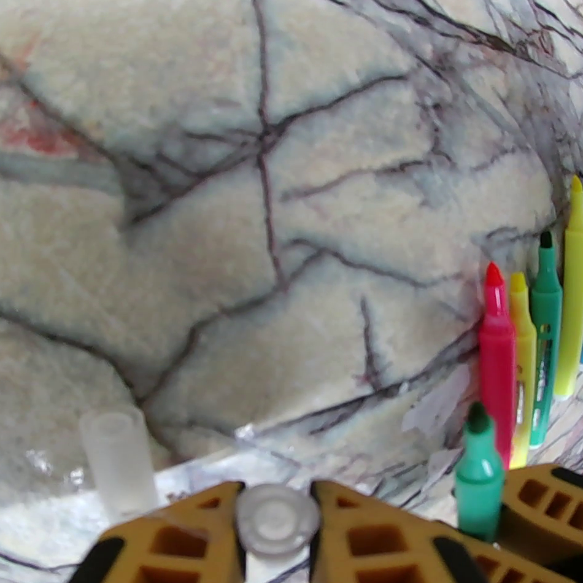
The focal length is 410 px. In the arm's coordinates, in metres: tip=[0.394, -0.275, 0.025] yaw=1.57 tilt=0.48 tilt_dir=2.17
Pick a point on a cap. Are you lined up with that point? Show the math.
Cap: at (278, 519)
Going straight down, the gripper lands at: (234, 451)
Offset right in the image ≈ -0.005 m, ignoring height (the point only appears right of the landing spot because of the viewpoint)
Offset up in the image ≈ 0.008 m, ignoring height (the point only appears below the landing spot because of the viewpoint)
Image right, in the arm's axes = (cos(yaw), sin(yaw)) = (cos(1.57), sin(1.57)) = (0.001, 1.000)
Image up, in the arm's axes = (-sin(yaw), cos(yaw)) = (-1.000, 0.001)
Move = offset right × image right + offset up × image up = -0.005 × (0.001, 1.000) + 0.008 × (-1.000, 0.001) = (-0.008, -0.005) m
New position = tip + move = (0.394, -0.275) + (-0.008, -0.005) = (0.386, -0.280) m
Distance to move = √((-0.008)² + (-0.005)²) = 0.009 m
Lined up (within 0.02 m)? 0.009 < 0.02, so yes
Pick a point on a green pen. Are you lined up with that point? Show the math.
Green pen: at (545, 292)
Going straight down, the gripper lands at: (234, 451)
Offset right in the image ≈ 0.134 m
Offset up in the image ≈ 0.035 m
Image right, in the arm's axes = (cos(yaw), sin(yaw)) = (cos(1.57), sin(1.57)) = (0.001, 1.000)
Image up, in the arm's axes = (-sin(yaw), cos(yaw)) = (-1.000, 0.001)
Move = offset right × image right + offset up × image up = 0.134 × (0.001, 1.000) + 0.035 × (-1.000, 0.001) = (-0.035, 0.134) m
New position = tip + move = (0.394, -0.275) + (-0.035, 0.134) = (0.359, -0.141) m
Distance to move = √((-0.035)² + 0.134²) = 0.138 m
Lined up (within 0.02 m)? 0.138 ≥ 0.02, so no
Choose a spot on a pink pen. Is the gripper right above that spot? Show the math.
Pink pen: at (496, 334)
Going straight down, the gripper lands at: (234, 451)
Offset right in the image ≈ 0.098 m
Offset up in the image ≈ 0.022 m
Image right, in the arm's axes = (cos(yaw), sin(yaw)) = (cos(1.57), sin(1.57)) = (0.001, 1.000)
Image up, in the arm's axes = (-sin(yaw), cos(yaw)) = (-1.000, 0.001)
Move = offset right × image right + offset up × image up = 0.098 × (0.001, 1.000) + 0.022 × (-1.000, 0.001) = (-0.022, 0.098) m
New position = tip + move = (0.394, -0.275) + (-0.022, 0.098) = (0.372, -0.177) m
Distance to move = √((-0.022)² + 0.098²) = 0.100 m
Lined up (within 0.02 m)? 0.100 ≥ 0.02, so no
